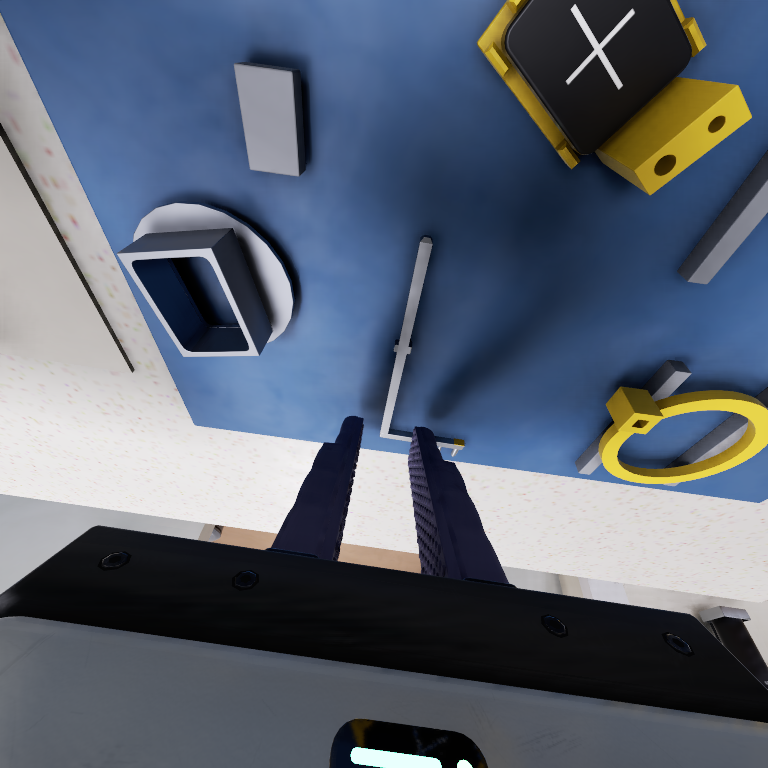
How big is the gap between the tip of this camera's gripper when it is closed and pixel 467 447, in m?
0.067

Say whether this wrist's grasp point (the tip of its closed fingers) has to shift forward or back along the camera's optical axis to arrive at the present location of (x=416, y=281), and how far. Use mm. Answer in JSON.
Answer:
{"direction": "back", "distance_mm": 56}

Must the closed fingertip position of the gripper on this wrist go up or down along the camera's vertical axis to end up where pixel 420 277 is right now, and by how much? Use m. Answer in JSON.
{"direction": "up", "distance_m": 0.080}

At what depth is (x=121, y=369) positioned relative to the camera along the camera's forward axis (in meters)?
0.230

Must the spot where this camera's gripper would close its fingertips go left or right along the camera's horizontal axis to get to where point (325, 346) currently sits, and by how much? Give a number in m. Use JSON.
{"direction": "left", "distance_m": 0.033}

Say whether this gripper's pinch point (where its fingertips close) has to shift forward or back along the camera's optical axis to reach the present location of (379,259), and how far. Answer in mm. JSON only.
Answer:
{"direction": "back", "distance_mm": 56}

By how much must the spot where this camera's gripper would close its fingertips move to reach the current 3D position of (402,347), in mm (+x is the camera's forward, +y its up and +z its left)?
(-29, 52, -8)

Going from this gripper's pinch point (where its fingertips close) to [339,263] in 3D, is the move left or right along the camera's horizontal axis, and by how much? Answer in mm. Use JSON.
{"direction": "left", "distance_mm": 21}

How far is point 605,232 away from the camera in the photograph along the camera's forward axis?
134mm

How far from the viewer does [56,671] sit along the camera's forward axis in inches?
1.74

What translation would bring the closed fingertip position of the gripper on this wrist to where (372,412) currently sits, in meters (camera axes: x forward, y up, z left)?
(0.017, 0.015, 0.009)

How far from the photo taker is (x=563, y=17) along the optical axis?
0.088m

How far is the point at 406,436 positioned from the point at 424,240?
0.130 meters

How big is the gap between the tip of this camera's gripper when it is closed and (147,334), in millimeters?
159

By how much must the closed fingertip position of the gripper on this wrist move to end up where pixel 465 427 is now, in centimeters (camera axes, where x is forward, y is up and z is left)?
(1.8, 0.5, -5.2)

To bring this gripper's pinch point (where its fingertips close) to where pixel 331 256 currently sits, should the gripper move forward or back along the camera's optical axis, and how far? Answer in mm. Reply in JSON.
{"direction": "back", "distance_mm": 55}

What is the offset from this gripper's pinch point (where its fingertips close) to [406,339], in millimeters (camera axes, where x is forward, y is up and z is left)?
(-33, 56, -10)

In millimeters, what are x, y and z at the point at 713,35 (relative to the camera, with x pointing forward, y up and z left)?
(95, 97, -91)
